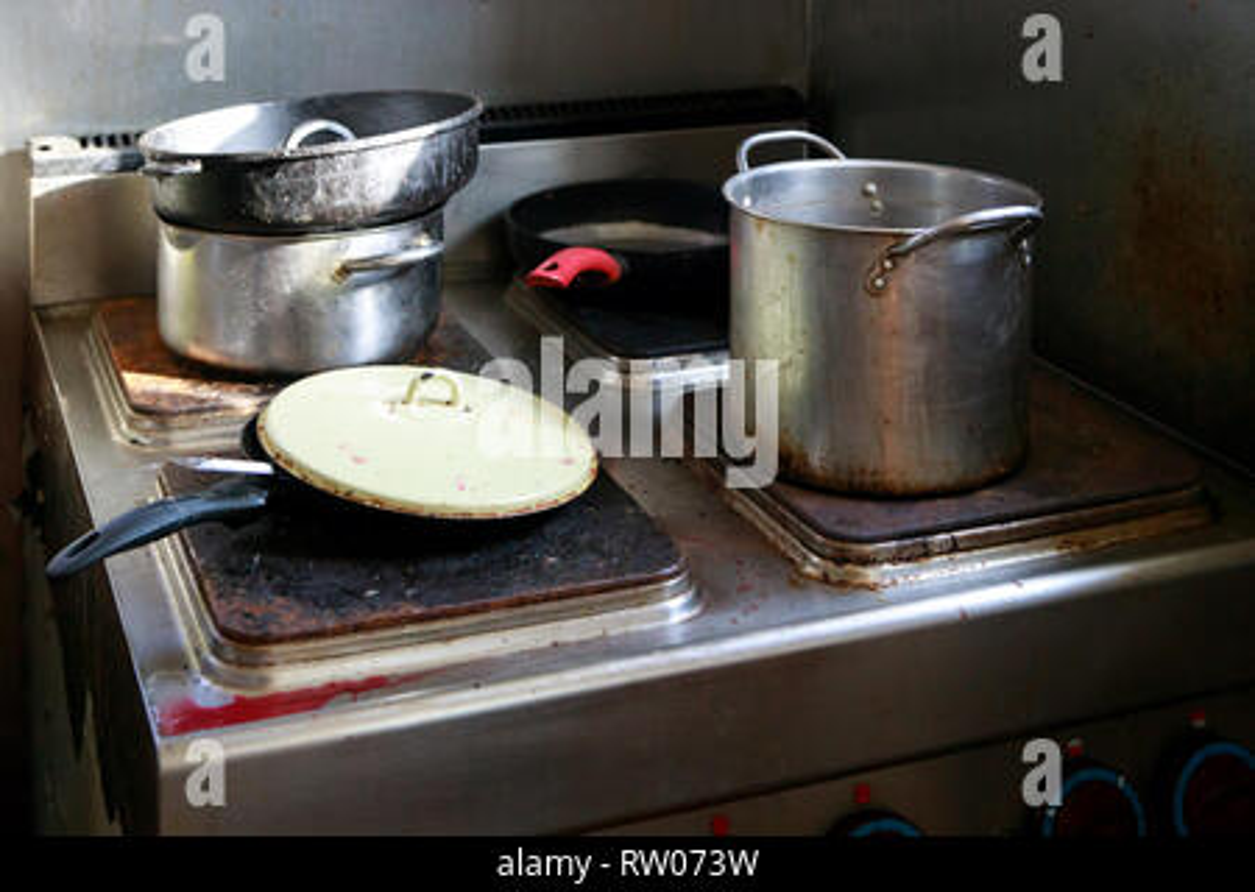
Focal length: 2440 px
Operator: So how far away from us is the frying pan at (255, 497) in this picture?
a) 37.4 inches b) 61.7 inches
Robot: b
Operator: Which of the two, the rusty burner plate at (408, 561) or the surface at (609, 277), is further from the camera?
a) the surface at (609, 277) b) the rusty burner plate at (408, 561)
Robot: a
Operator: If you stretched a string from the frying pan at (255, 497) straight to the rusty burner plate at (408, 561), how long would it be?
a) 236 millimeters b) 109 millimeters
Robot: b
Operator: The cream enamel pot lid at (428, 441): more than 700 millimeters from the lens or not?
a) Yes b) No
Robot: a
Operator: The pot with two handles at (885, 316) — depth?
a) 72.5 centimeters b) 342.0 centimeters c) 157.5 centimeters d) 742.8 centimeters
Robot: c
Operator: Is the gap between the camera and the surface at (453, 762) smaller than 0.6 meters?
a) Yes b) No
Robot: b
